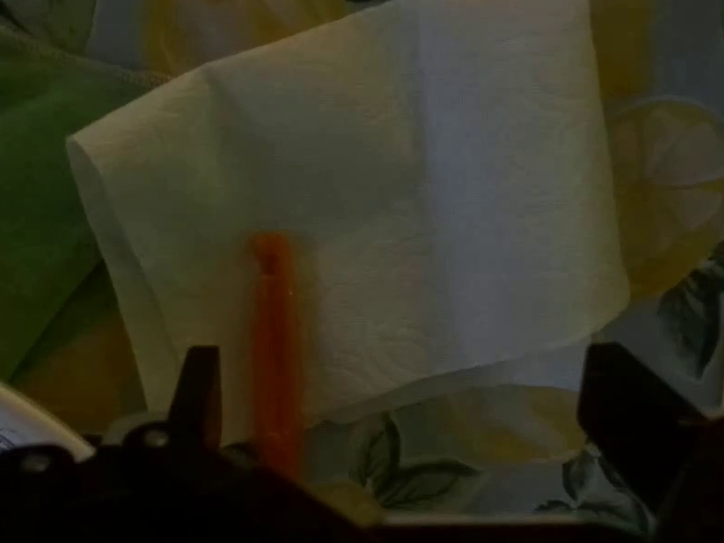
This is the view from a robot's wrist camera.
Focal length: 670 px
[request] Compute the depth of the slender orange-handled spatula located at (x=277, y=345) in camera coordinates. Answer in m. Answer in JSON.
[reply] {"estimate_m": 0.232}
[request] How far would I have to move to get from the folded white paper napkin located at (x=477, y=187) to the slender orange-handled spatula located at (x=277, y=345) in a straight line (m)? Answer in JSON.
[reply] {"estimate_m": 0.088}
[request] Order point (x=375, y=428) and point (x=2, y=149) by distance to the camera: which is closest? Answer in JSON.
[reply] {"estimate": "point (x=2, y=149)"}
[request] What distance is the folded white paper napkin located at (x=477, y=187) from the camera at (m)? Answer in JSON.
[reply] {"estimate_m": 0.240}
[request] Estimate how far from the lens point (x=146, y=305) is. Answer in m. Answer in JSON.
[reply] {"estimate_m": 0.222}
[request] How far is point (x=683, y=403) from where the picture was taken (m)? Answer in JSON.
[reply] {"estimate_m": 0.136}
[request] How far into the scene is point (x=245, y=448), counting from the camera (m)? Answer in JSON.
[reply] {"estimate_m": 0.245}
[request] Compute the depth of point (x=216, y=429) in camera coordinates. Answer in m. Answer in JSON.
[reply] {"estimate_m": 0.140}
